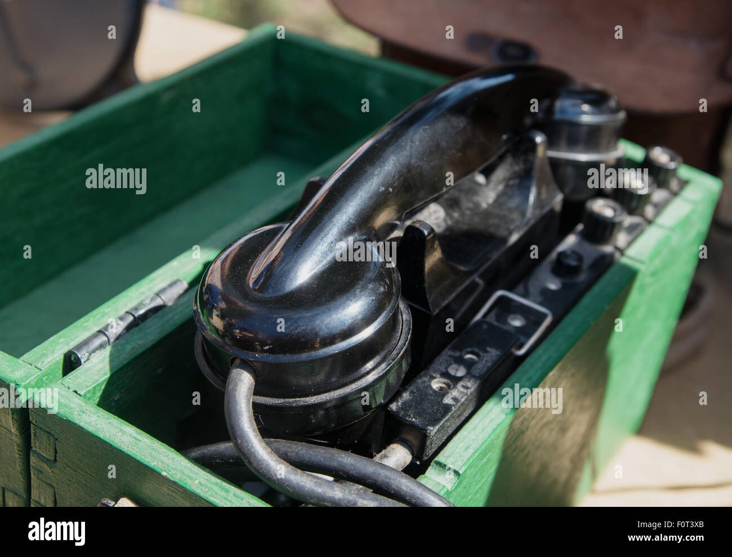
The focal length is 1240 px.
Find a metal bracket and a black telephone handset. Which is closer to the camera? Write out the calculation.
Metal bracket: at (525, 303), depth ≈ 53.6 cm
Black telephone handset: at (370, 294), depth ≈ 44.7 cm
Comparison: 44.7 < 53.6
Answer: black telephone handset
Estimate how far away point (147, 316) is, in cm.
50.2
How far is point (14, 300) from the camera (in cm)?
63.0
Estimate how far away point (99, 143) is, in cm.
64.2
